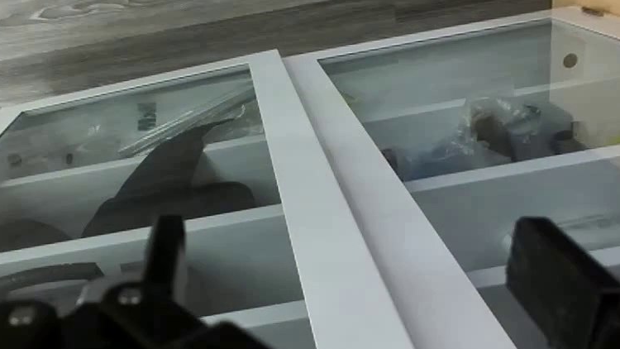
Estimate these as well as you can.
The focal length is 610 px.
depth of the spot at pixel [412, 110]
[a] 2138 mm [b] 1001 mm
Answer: b
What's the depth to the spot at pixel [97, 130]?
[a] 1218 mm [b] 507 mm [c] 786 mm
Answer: a
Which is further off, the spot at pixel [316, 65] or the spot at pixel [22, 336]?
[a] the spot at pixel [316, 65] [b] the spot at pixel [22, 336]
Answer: a
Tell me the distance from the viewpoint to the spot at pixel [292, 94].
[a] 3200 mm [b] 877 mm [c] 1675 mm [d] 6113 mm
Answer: b
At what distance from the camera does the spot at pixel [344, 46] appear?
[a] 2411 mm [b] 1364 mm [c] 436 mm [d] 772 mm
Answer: b
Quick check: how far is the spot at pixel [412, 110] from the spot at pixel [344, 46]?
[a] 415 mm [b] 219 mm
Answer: a
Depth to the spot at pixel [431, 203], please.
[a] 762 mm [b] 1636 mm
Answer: a
